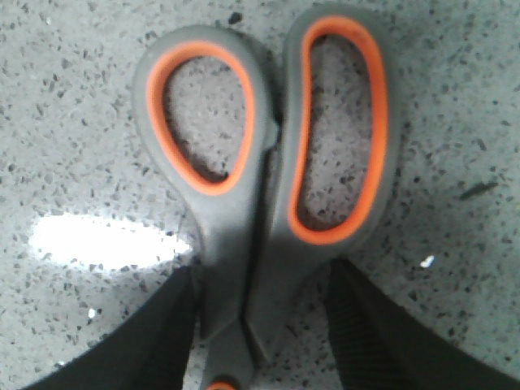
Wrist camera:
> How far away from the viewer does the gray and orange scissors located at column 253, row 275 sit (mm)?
Estimated at 120 millimetres.
